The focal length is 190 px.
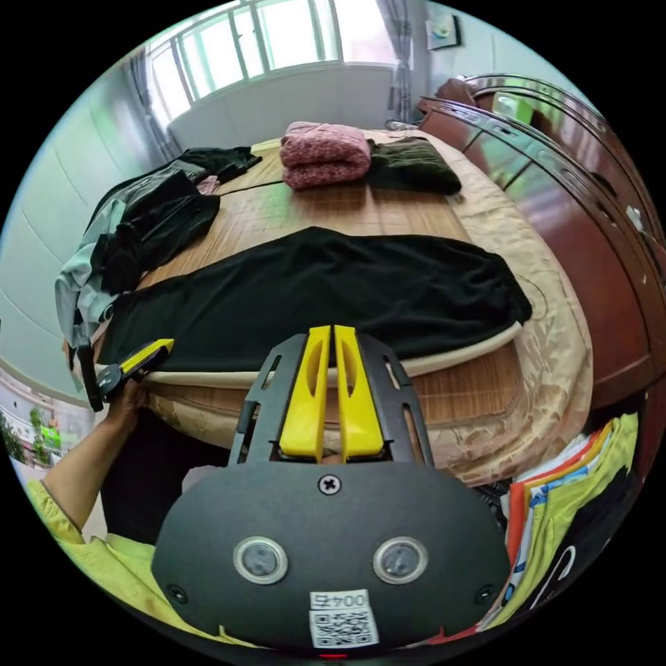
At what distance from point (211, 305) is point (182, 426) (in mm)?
290

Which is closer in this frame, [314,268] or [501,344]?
[501,344]

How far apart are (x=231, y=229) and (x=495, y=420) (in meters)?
0.858

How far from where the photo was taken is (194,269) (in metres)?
0.484

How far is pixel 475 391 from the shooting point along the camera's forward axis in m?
0.281

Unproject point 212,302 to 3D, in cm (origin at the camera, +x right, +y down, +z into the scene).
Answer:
(-28.4, -8.6, 39.7)

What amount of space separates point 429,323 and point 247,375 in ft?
1.074

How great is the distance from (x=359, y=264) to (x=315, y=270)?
0.311 ft

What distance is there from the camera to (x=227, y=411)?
1.011 feet

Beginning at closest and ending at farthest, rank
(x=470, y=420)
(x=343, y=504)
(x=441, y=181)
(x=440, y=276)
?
(x=343, y=504)
(x=470, y=420)
(x=440, y=276)
(x=441, y=181)

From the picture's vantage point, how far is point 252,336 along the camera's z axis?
0.350 m

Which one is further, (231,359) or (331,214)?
(331,214)

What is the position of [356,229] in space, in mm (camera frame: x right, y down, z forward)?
(59, -291, 472)

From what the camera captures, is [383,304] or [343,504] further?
[383,304]

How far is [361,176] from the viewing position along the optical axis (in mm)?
527

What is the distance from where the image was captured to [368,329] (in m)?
0.317

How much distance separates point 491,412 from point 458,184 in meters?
0.723

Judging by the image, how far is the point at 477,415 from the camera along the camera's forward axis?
265 millimetres

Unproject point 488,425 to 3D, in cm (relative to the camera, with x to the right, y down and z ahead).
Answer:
(27.0, 15.1, 25.6)

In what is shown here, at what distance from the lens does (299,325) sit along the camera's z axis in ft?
1.135

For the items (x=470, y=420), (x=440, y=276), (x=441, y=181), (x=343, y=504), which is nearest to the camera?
(x=343, y=504)

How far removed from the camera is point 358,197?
21.23 inches

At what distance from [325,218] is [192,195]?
608mm
